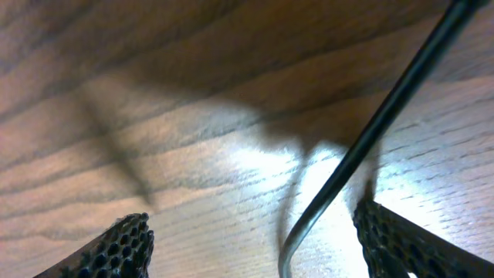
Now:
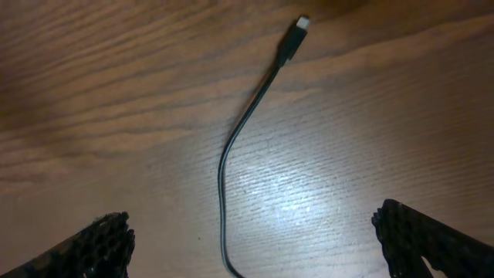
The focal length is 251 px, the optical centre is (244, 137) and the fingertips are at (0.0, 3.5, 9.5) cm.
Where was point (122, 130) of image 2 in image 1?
[72, 200]
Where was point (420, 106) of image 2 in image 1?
out of view
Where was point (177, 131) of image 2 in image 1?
[180, 191]
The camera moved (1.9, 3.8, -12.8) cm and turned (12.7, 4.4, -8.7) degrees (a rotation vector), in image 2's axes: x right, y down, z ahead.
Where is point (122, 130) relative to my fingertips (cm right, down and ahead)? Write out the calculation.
Same point in image 1: (72, 200)
Lens distortion: small
Without the rotation = (72, 200) rotated by (-12.7, -4.4, 8.7) degrees = (14, 236)
Disparity in x = 14 - 122 = -108 px
Pixels from centre = 14 - 244 = -230 px
Depth = (focal length * move right - pixels from centre * move ahead) / disparity = (251 * 1.9 - (-230) * (-12.8)) / (-108) = (476.9 - 2944) / (-108) = -2467.1 / (-108) = 22.8 cm
Right of the camera = (x - centre x) * depth / focal length = (122 - 244) * 22.8 / 251 = -11.1 cm
Down from the camera = (y - centre y) * depth / focal length = (130 - 137) * 22.8 / 251 = -0.6 cm
Offset = (right, down, depth) - fingertips = (-11.1, -0.6, 22.8) - (0.0, 3.5, 9.5) = (-11.1, -4.1, 13.3) cm
Would closing now pinch that exact spot? no
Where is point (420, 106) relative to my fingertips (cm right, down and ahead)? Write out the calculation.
Same point in image 1: out of view, so can't triangulate
Depth by eye ~ 18.7 cm
Right of the camera = (x - centre x) * depth / focal length = (420 - 244) * 18.7 / 251 = 13.1 cm
Down from the camera = (y - centre y) * depth / focal length = (106 - 137) * 18.7 / 251 = -2.3 cm
Offset = (right, down, depth) - fingertips = (13.1, -2.3, 18.7) - (0.0, 3.5, 9.5) = (13.1, -5.8, 9.2) cm
Would closing now pinch that exact spot? no
